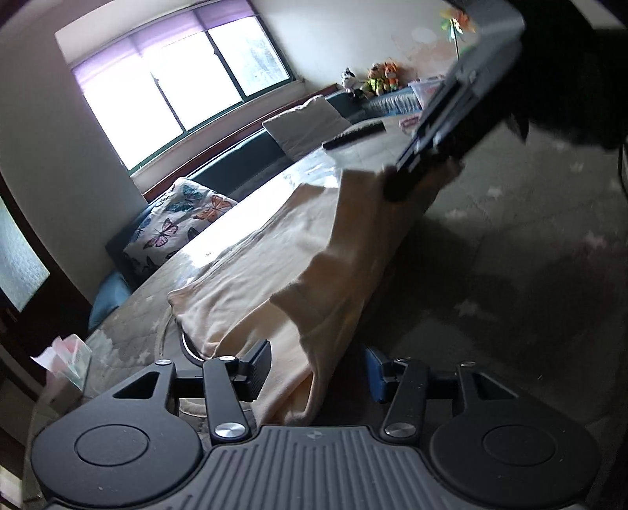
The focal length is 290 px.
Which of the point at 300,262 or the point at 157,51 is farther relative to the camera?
the point at 157,51

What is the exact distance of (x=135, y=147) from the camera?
81.01 inches

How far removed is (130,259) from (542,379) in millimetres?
1778

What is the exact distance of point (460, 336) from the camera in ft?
0.524

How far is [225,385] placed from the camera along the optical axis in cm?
8.5

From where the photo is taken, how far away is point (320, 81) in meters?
2.506

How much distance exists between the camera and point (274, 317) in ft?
0.747

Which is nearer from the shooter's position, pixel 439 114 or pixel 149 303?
pixel 439 114

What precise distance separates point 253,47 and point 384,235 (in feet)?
10.877

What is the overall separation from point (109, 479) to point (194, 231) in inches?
60.74

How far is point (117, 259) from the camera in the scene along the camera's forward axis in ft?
4.902

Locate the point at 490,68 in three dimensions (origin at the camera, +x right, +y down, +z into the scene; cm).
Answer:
(9.7, -11.6, 10.9)

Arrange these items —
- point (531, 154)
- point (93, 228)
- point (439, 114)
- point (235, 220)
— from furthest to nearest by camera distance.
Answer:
point (93, 228)
point (235, 220)
point (531, 154)
point (439, 114)

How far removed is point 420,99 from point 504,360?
83.70 inches

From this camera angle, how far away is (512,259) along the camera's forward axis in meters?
0.180

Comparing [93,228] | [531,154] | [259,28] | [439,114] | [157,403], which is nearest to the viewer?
[157,403]

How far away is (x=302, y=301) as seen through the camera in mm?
169

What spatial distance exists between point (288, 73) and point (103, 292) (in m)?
2.826

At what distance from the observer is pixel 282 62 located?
2.563m

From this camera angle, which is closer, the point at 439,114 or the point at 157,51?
the point at 439,114

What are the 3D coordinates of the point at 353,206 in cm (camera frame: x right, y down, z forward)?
(2.5, -4.7, 19.2)

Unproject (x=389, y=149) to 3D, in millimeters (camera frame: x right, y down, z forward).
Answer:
(129, -226, 475)

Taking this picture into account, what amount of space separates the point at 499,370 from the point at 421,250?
129 mm
